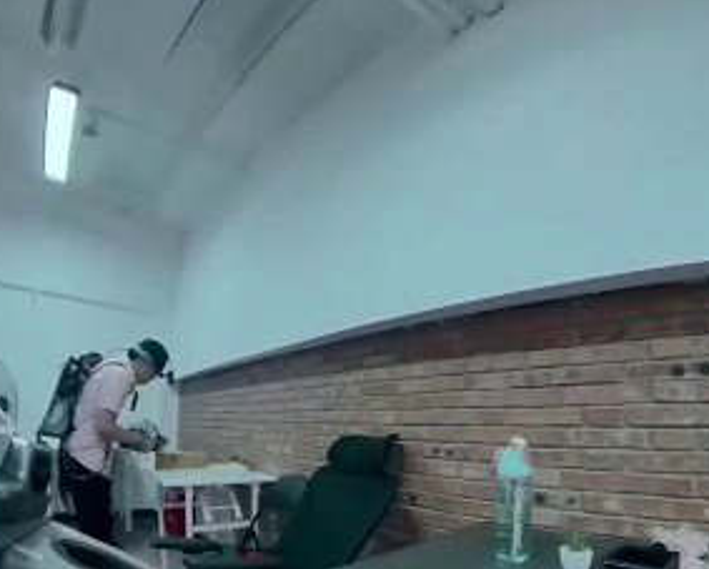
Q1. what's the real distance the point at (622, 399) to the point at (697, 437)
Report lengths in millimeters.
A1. approx 222 millimetres

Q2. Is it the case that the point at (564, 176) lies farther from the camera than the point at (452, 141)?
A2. no

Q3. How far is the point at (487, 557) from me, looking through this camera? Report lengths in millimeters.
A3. Depth: 645 millimetres.

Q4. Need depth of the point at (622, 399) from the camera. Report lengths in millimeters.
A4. I'd estimate 770 millimetres.

